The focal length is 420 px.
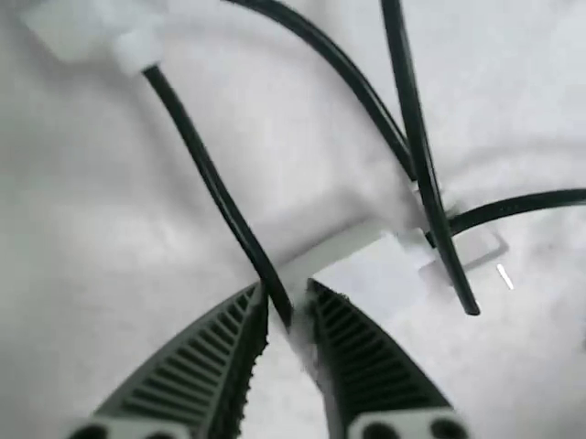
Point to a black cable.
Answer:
(206,175)

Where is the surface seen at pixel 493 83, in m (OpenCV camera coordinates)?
(0.059, -0.037, 0.117)

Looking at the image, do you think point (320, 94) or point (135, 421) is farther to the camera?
point (320, 94)

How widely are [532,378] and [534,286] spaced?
2.27 inches

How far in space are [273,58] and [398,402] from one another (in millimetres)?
88

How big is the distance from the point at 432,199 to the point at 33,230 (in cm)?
12.6

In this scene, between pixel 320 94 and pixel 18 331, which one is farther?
pixel 18 331

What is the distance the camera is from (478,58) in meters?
0.11

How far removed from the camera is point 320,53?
0.347 feet

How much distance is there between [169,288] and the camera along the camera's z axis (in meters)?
0.16

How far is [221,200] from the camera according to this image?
0.371 feet

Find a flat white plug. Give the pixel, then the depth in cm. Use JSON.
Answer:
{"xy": [366, 261], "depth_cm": 13.1}

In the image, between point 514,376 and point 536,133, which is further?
point 514,376

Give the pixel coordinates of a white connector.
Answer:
(102, 37)

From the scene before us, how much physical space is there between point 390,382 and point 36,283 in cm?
13.1

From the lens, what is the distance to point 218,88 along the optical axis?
115mm

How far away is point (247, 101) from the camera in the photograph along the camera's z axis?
0.12 m

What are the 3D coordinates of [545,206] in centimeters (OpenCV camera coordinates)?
(7.6, -0.3, 12.2)

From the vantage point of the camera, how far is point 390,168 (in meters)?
0.13

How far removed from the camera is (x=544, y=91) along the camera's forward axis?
11.8 centimetres
